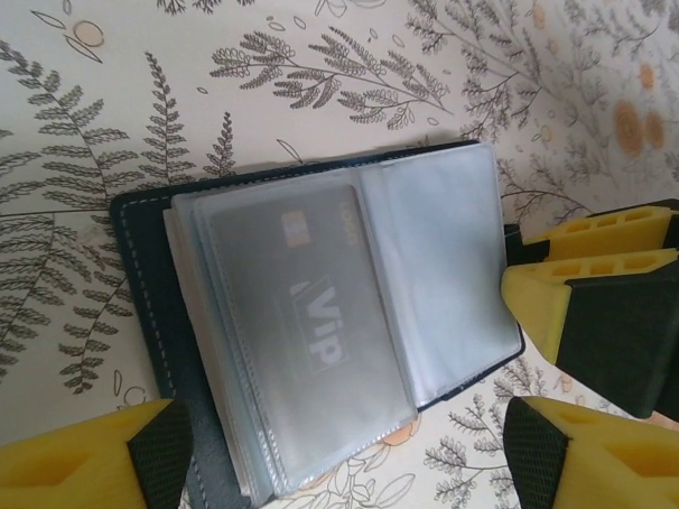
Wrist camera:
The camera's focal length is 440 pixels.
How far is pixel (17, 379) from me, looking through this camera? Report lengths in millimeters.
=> 110mm
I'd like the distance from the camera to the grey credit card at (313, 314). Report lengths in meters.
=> 0.142m
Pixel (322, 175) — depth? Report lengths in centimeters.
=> 14.9cm
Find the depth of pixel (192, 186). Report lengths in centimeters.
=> 13.5cm
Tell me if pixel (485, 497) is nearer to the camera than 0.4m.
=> Yes
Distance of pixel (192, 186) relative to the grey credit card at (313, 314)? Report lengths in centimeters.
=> 5.5cm
